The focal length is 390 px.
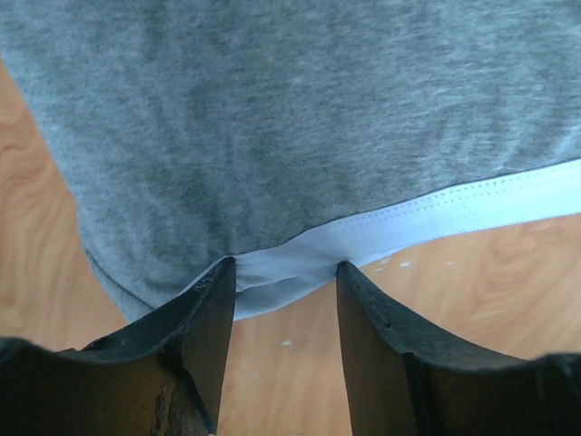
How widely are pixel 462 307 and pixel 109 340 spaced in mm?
128

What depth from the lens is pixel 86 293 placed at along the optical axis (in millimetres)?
178

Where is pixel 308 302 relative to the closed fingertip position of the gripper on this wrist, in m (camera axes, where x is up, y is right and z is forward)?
(-0.016, 0.009, 0.013)

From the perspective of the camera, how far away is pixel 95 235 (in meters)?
0.151

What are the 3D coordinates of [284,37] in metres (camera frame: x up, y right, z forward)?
(0.050, -0.002, 0.109)

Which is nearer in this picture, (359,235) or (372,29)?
(372,29)

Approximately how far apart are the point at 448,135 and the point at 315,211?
4.6 centimetres

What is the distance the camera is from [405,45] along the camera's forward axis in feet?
0.346

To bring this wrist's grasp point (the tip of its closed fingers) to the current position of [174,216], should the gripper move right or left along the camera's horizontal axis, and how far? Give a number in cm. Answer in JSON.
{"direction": "left", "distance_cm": 4.0}

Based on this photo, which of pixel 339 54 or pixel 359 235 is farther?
pixel 359 235

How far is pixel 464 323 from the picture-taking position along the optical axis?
0.512 ft

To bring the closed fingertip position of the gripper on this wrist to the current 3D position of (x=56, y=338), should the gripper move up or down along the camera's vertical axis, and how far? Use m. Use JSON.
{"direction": "down", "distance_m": 0.042}

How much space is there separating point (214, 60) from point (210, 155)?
0.029 metres

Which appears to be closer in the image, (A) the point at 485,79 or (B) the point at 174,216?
(A) the point at 485,79

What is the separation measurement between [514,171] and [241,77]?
0.085 m

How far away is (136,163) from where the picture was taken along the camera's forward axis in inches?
5.27

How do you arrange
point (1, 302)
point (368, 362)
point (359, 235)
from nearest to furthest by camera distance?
point (368, 362)
point (359, 235)
point (1, 302)

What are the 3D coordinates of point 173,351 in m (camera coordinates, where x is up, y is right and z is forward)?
(-0.023, -0.021, 0.068)

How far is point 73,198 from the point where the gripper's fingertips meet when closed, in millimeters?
88

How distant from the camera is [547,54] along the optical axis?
101mm

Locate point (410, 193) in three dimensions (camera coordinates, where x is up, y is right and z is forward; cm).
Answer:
(0.8, 3.8, 12.4)

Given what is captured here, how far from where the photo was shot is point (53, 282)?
0.178m

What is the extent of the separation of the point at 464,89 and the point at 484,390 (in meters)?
0.087

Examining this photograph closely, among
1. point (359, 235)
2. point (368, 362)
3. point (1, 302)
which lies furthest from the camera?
point (1, 302)

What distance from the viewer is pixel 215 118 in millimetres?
122

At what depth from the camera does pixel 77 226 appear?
159 mm

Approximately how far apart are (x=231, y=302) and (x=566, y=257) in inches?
4.63
